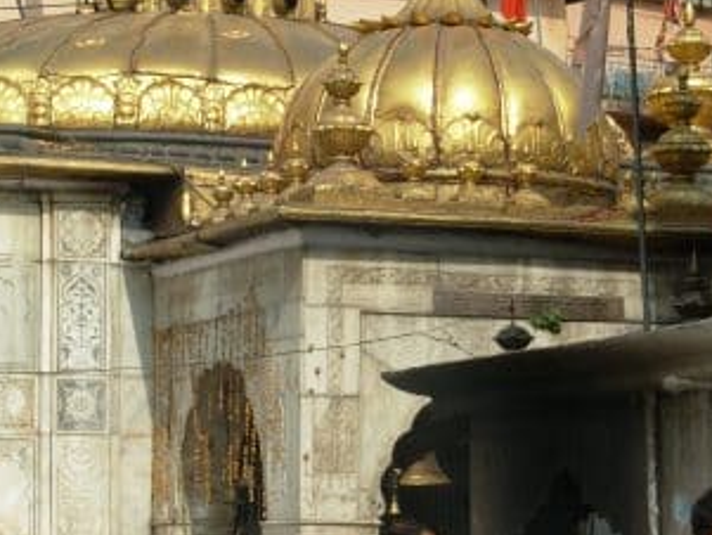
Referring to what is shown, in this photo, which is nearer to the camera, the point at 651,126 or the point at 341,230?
the point at 341,230

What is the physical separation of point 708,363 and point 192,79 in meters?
9.62

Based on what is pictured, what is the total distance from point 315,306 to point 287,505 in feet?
4.25

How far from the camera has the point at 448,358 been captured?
19.8 meters

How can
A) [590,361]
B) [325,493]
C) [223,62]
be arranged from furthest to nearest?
1. [223,62]
2. [325,493]
3. [590,361]

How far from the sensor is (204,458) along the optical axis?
21.5 m

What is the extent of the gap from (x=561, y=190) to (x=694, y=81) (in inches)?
159

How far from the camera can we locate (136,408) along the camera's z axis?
22.4 m

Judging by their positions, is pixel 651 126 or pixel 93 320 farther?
pixel 651 126

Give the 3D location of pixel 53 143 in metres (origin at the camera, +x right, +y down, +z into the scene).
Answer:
(-2.23, -0.92, 22.36)

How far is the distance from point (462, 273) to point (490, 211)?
1.51ft

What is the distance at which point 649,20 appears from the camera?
43.3m

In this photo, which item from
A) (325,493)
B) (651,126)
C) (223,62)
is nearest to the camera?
(325,493)

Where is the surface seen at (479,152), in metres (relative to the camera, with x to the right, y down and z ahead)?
(0.82, -0.76, 20.09)

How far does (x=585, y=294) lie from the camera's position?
20284 mm

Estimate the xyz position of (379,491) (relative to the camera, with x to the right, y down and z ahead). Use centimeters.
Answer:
(15, 144, 1941)

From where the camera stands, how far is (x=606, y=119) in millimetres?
21217

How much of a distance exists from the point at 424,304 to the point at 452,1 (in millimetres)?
2376

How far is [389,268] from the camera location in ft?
64.4

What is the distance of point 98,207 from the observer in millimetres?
22334

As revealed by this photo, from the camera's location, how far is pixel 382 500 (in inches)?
766

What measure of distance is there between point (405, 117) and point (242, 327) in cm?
180

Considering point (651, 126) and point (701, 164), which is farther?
point (651, 126)
